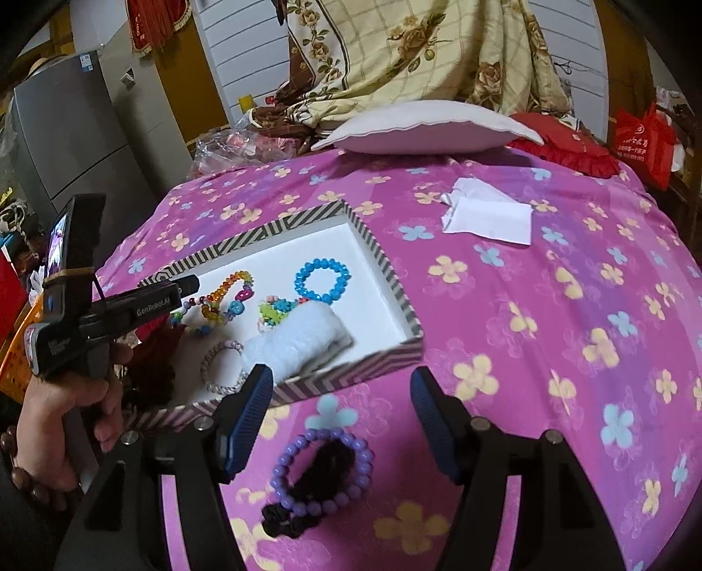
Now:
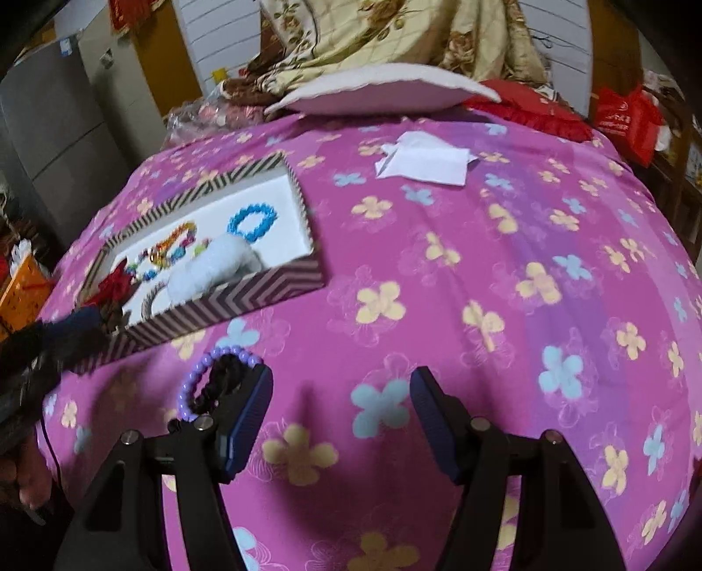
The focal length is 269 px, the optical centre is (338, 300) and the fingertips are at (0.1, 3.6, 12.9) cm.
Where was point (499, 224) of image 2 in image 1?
[566, 289]
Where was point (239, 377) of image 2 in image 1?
[348, 463]
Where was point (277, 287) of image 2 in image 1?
[378, 368]
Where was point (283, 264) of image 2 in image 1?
[391, 348]
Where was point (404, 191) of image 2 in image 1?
[478, 252]
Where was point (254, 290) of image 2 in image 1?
[355, 371]
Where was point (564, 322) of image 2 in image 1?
[620, 381]
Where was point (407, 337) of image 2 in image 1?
[502, 411]
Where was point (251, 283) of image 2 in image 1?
[356, 366]
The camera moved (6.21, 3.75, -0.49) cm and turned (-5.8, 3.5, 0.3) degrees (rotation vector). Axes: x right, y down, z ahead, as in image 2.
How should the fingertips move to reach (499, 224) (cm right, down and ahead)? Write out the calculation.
Same point in image 1: (566, 289)
Lens distortion: too large to triangulate
Estimated depth: about 20.6 cm
Right of the camera: about 14.7 cm
Down from the camera: about -6.9 cm
From the fingertips = (right, down, depth) - fingertips = (14.7, -6.9, 20.6) - (0.1, 3.6, 12.9) = (14.6, -10.5, 7.7) cm
Would the fingertips close on that exact spot? no
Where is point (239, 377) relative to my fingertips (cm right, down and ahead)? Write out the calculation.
Same point in image 1: (348, 463)
Lens distortion: too large to triangulate
Estimated depth: about 16.5 cm
Right of the camera: about -6.5 cm
Down from the camera: about 5.1 cm
From the fingertips = (right, down, depth) - fingertips = (-6.5, 5.1, 16.5) - (0.1, 3.6, 12.9) = (-6.6, 1.5, 3.6) cm
Would the fingertips close on that exact spot? no
